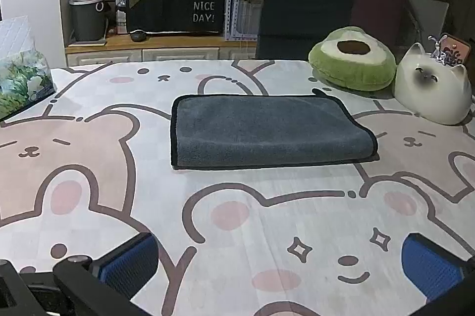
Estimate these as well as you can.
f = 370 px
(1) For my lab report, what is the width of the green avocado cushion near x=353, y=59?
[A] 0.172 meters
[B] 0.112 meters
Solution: A
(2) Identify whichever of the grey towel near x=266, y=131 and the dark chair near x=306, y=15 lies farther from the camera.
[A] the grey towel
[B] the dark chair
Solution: B
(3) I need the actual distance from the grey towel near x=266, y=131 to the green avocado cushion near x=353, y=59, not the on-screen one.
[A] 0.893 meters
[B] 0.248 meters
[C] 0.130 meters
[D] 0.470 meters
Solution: B
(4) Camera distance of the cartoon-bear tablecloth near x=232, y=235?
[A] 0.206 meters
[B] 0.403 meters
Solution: B
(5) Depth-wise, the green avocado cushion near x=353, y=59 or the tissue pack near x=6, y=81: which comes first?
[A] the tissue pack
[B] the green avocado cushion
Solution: A
